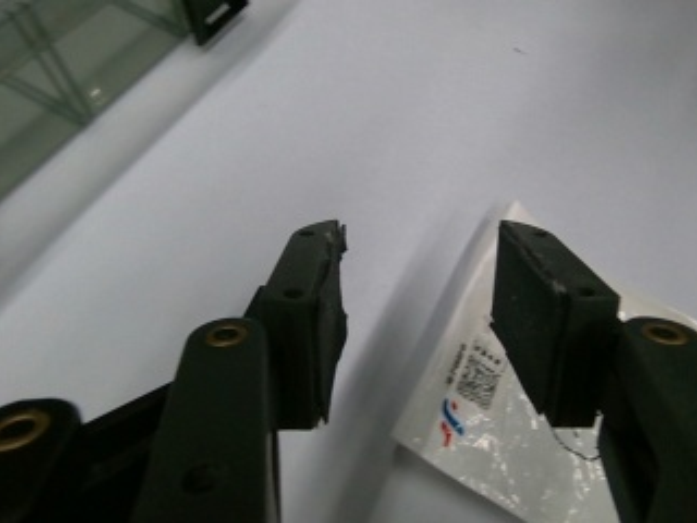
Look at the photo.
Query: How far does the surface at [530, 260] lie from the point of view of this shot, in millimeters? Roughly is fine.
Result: 85 millimetres
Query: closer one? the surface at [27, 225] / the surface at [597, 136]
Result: the surface at [27, 225]
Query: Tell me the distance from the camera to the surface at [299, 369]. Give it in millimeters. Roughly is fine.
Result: 72 millimetres
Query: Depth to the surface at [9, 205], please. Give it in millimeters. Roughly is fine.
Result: 143 millimetres
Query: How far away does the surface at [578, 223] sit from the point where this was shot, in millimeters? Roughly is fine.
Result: 155 millimetres
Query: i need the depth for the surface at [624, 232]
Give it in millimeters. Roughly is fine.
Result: 156 millimetres
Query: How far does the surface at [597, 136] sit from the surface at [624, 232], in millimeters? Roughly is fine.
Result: 41 millimetres
